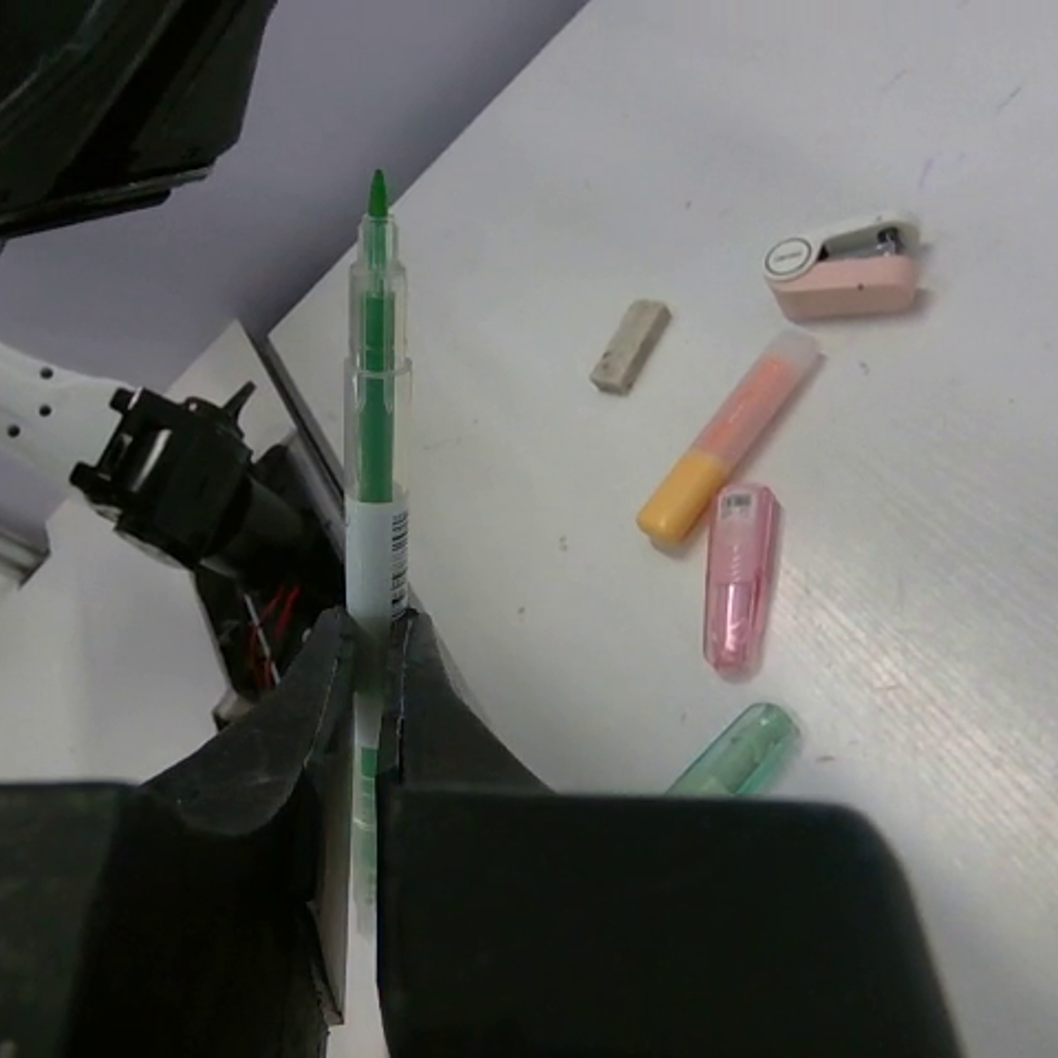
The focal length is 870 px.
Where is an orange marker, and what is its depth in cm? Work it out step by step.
Position in the image: (697, 474)
Edge pixels: (651, 539), (806, 335)
Size in pixels = sqrt((806 - 651)^2 + (539 - 335)^2) = 256 px
Real size: about 12.3 cm
Depth = focal length * real size / size in pixels = 870 * 12.3 / 256 = 41.8 cm
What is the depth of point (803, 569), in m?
0.360
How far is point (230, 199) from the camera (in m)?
0.716
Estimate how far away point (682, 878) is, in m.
0.032
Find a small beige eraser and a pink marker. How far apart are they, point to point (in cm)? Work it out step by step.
Small beige eraser: at (644, 320), depth: about 46.8 cm
Pink marker: at (748, 508), depth: about 37.4 cm
Difference across the image: about 10.5 cm
Depth difference = 46.8 - 37.4 = 9.4 cm
Straight-line distance = sqrt(difference across the image^2 + depth difference^2) = sqrt(10.5^2 + 9.4^2) = 14.1 cm
